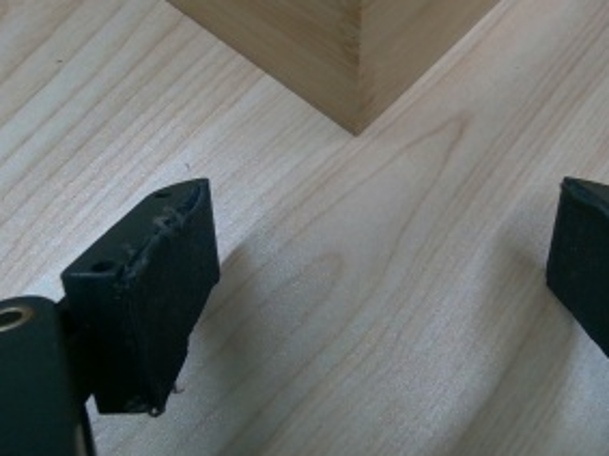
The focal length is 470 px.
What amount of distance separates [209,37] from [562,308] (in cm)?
11.5

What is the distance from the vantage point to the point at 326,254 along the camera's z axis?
106mm

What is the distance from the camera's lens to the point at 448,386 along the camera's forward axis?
9.3cm

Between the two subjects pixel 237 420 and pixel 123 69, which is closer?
pixel 237 420

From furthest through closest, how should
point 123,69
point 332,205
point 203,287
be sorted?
point 123,69
point 332,205
point 203,287

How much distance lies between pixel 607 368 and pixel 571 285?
0.082ft

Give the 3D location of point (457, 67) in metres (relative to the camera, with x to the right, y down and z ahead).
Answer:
(0.042, -0.044, 0.125)

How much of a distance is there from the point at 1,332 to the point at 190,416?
0.143 feet

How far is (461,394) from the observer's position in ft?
0.301

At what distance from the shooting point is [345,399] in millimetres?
94

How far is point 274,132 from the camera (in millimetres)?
120

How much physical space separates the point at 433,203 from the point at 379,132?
0.023 metres

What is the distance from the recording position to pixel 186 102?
12.5 cm

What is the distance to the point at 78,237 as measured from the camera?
0.367 ft

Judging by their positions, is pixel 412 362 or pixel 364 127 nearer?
pixel 412 362

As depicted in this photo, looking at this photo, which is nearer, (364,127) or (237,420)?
(237,420)

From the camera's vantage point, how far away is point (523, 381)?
0.300 feet

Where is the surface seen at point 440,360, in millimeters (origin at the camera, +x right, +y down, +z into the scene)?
(28, 27, 95)

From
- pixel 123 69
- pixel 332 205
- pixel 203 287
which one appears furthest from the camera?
pixel 123 69

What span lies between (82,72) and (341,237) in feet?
0.278

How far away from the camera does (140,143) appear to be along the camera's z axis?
12.1 centimetres

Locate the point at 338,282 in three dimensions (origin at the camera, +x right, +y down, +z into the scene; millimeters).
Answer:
(8, 12, 103)

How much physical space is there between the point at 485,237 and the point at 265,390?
0.059m
